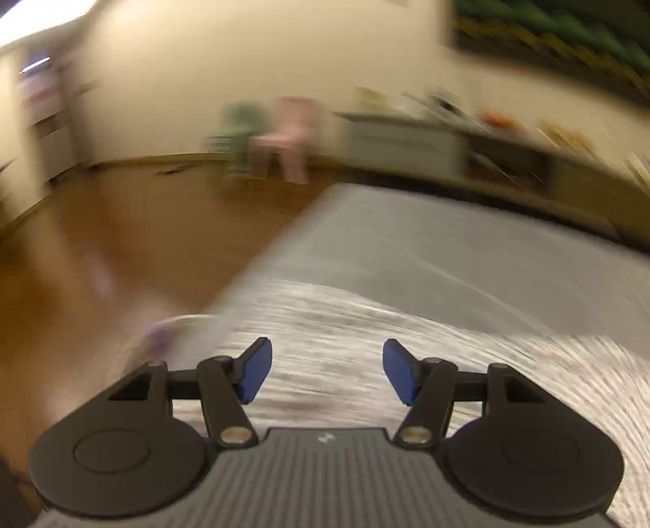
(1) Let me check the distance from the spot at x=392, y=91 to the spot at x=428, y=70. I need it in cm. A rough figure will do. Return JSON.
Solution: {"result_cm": 26}
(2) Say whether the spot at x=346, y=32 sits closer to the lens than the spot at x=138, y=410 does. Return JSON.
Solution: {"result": false}
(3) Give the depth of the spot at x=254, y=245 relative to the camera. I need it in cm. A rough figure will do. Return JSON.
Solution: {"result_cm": 129}
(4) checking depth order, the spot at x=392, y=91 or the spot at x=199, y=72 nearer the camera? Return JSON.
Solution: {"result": "spot at x=392, y=91"}
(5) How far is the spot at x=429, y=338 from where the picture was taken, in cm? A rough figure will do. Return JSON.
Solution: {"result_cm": 29}
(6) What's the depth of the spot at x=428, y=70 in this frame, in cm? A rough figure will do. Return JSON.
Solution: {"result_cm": 135}
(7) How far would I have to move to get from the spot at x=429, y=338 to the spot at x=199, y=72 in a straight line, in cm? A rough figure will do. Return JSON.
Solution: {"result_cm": 259}
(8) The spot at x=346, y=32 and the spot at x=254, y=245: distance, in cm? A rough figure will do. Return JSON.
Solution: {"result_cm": 139}
